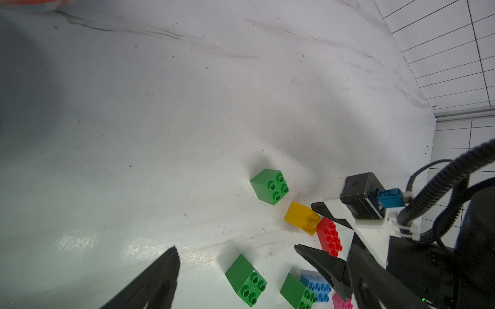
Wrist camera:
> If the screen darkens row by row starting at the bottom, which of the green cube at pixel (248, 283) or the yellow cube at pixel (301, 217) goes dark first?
the green cube
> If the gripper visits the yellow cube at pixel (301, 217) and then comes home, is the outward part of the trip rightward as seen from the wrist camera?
yes
